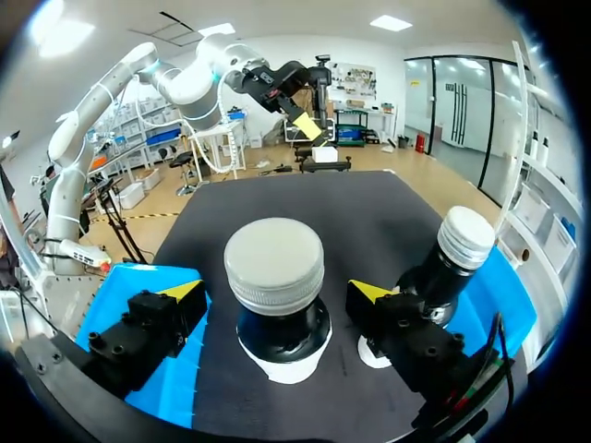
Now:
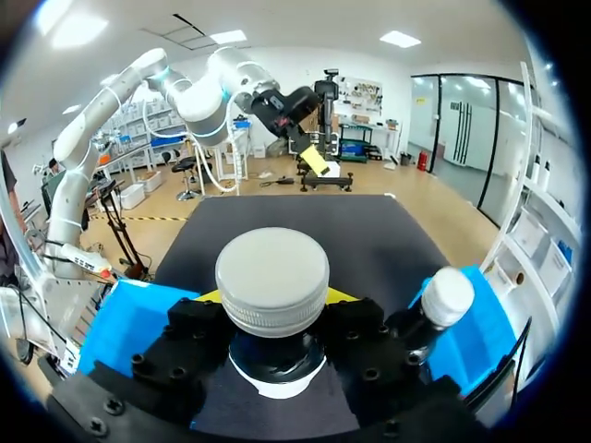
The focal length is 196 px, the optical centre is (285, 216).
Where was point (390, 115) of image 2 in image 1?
[385, 99]
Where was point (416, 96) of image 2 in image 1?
[410, 79]
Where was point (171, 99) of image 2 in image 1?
[162, 88]
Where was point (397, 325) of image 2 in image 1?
[414, 285]
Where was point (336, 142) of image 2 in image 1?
[332, 128]
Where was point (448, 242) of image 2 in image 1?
hidden
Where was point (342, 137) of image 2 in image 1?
[338, 123]
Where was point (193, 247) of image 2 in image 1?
[192, 232]
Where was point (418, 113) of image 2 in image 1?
[413, 96]
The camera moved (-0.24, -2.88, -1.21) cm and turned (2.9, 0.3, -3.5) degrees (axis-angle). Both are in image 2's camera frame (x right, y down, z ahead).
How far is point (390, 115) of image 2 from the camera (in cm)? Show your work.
In image 1: (385, 99)
Lens distortion: too large to triangulate
Depth: about 367.7 cm
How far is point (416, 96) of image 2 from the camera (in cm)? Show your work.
In image 1: (410, 79)
Lens distortion: too large to triangulate
Depth: about 321.0 cm
